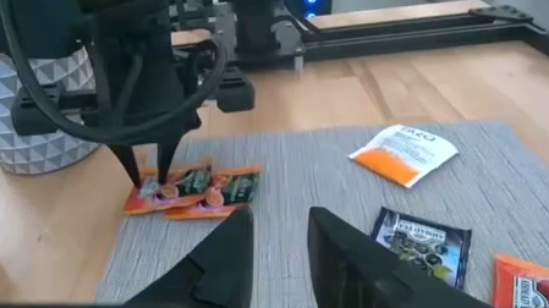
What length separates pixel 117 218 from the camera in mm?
331

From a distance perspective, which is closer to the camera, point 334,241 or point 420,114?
point 334,241

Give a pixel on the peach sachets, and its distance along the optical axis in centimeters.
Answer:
[195, 187], 34.7 centimeters

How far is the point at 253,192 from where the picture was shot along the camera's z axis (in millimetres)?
346

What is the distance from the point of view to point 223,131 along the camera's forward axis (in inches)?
17.06

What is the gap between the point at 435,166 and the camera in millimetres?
357

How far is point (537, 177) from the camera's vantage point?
346 mm

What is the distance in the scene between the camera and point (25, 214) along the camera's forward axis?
1.122 ft

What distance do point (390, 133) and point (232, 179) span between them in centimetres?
16.3

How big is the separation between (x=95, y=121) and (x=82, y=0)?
0.320 ft

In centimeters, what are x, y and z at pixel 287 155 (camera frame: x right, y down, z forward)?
(1.2, 0.2, 39.1)

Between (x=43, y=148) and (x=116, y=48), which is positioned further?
(x=43, y=148)

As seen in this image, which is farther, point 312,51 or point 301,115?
point 312,51

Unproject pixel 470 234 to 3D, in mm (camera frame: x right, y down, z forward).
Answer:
(141, 58, 297)

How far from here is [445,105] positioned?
17.64 inches

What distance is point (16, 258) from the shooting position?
299 millimetres

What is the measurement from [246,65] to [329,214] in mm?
466

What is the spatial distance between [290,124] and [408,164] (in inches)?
5.27
